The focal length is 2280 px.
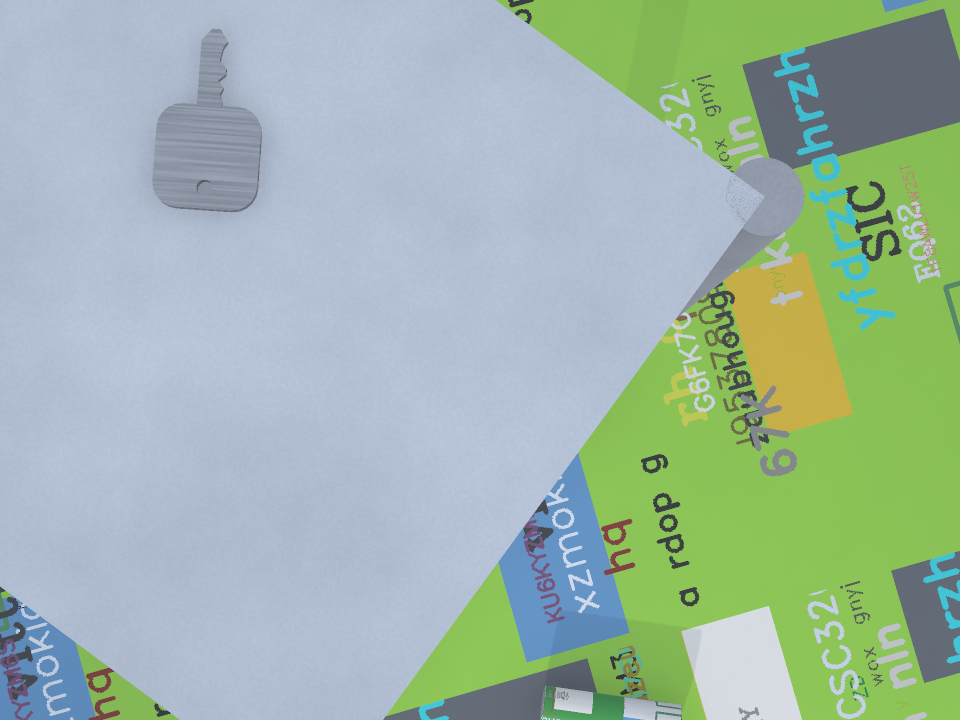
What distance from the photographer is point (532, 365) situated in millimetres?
572

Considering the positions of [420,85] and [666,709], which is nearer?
[420,85]

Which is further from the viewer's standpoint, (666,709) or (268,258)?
(666,709)

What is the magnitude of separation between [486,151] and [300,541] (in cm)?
10.8

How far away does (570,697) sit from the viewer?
3.780ft

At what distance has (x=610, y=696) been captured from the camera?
1157mm

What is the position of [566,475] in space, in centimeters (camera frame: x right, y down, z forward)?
(4.5, 6.0, 117.8)

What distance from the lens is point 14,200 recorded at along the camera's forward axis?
0.573 meters

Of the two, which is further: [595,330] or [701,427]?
[701,427]

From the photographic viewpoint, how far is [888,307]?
3.897 ft

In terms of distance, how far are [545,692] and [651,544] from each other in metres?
0.094

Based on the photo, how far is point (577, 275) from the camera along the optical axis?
0.574 m

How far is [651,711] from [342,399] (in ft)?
2.022

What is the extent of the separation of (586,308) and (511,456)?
4.2cm

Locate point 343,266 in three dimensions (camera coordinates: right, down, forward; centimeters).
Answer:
(-3.4, -2.3, 57.3)

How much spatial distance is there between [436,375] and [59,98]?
118mm

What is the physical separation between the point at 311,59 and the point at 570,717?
0.633m

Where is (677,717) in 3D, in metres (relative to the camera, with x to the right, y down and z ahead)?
(0.100, 0.180, 1.151)

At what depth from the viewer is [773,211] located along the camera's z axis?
22.70 inches

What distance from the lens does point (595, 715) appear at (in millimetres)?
1149

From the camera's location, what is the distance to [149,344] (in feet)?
1.873
